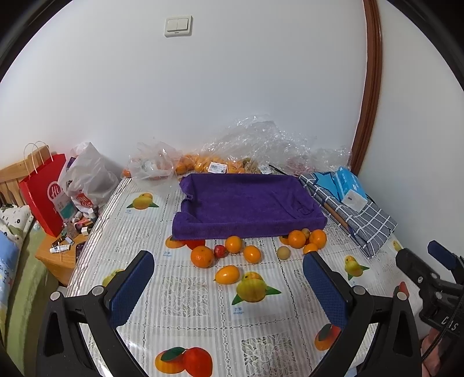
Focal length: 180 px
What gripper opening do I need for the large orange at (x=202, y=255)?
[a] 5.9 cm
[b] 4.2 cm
b
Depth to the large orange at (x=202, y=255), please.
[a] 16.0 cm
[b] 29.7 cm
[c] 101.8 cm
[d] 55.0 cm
b
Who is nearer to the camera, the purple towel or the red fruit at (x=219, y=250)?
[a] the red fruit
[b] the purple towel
a
